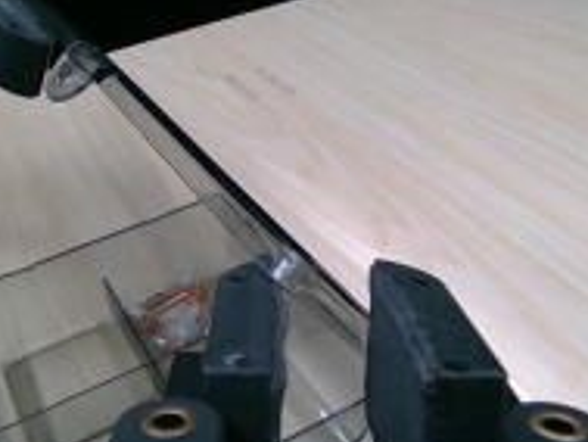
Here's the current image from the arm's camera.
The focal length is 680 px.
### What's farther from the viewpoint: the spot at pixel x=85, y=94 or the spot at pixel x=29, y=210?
The spot at pixel x=85, y=94.

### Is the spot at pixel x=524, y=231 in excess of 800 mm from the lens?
No.

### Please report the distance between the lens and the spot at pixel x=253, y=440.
72 mm.

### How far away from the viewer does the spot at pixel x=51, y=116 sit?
484 mm.

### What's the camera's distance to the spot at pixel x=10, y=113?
491 mm.

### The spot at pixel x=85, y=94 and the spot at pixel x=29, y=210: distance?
149 mm.

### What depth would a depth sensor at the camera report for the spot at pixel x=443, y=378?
71 mm.

